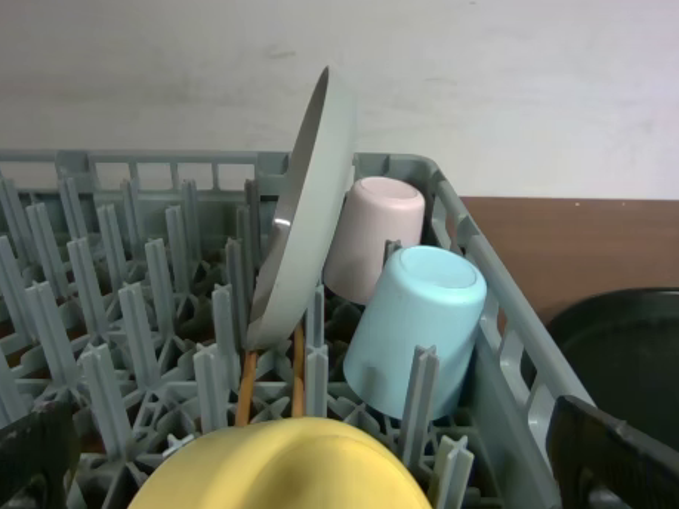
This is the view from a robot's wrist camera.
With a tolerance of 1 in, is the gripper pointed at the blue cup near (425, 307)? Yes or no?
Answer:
no
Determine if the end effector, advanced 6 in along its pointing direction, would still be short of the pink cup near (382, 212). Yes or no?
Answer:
yes
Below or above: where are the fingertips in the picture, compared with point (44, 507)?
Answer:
above
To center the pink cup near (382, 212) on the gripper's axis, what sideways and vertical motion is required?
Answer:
1.9 in right, 2.0 in down
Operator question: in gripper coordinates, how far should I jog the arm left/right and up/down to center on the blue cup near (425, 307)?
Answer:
2.2 in right, 2.4 in down
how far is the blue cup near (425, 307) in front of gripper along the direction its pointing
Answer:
5.6 in
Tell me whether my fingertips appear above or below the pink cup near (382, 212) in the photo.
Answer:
below
